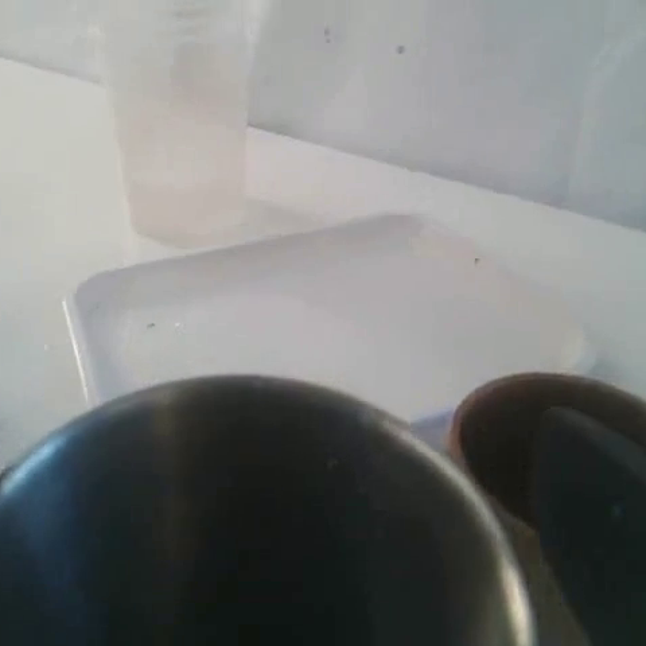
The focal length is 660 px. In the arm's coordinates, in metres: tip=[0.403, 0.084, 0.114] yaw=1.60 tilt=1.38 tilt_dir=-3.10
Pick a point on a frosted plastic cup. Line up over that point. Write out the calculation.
Frosted plastic cup: pixel (182, 120)
Spot straight below the gripper: (266, 480)
Gap right in the picture ~ -0.048 m
Gap up in the picture ~ 0.336 m
Picture right, in the arm's axes = (cos(yaw), sin(yaw)) = (cos(1.60), sin(1.60)) = (-0.029, 1.000)
Picture up, in the arm's axes = (-sin(yaw), cos(yaw)) = (-1.000, -0.029)
Move = gap right * picture right + gap up * picture up = -0.048 * (-0.029, 1.000) + 0.336 * (-1.000, -0.029) = (-0.335, -0.058) m
Target = tip + move = (0.403, 0.084) + (-0.335, -0.058) = (0.068, 0.026) m
Length of the move = sqrt((-0.335)**2 + (-0.058)**2) = 0.340 m
Lined up to begin with (within 0.02 m)? 0.340 >= 0.02, so no
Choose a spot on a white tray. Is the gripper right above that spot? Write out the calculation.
White tray: pixel (342, 311)
Spot straight below the gripper: (266, 480)
Gap right in the picture ~ 0.043 m
Gap up in the picture ~ 0.227 m
Picture right, in the arm's axes = (cos(yaw), sin(yaw)) = (cos(1.60), sin(1.60)) = (-0.029, 1.000)
Picture up, in the arm's axes = (-sin(yaw), cos(yaw)) = (-1.000, -0.029)
Move = gap right * picture right + gap up * picture up = 0.043 * (-0.029, 1.000) + 0.227 * (-1.000, -0.029) = (-0.228, 0.036) m
Target = tip + move = (0.403, 0.084) + (-0.228, 0.036) = (0.175, 0.120) m
Length of the move = sqrt((-0.228)**2 + 0.036**2) = 0.231 m
Lined up (within 0.02 m)? 0.231 >= 0.02, so no
